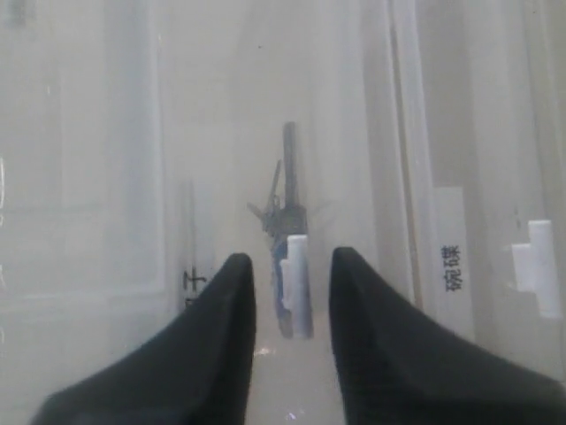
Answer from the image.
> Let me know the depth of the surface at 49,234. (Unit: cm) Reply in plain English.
Along the camera's viewing axis, the surface at 49,234 is 14.9 cm out.
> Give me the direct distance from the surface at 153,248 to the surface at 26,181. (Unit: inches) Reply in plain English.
Straight-line distance, the surface at 153,248 to the surface at 26,181: 1.9 in.
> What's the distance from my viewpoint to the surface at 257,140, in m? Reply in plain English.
From where the picture was taken, the surface at 257,140 is about 0.170 m away.
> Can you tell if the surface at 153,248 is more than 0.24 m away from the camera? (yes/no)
No
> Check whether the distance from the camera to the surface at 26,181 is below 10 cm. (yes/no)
No
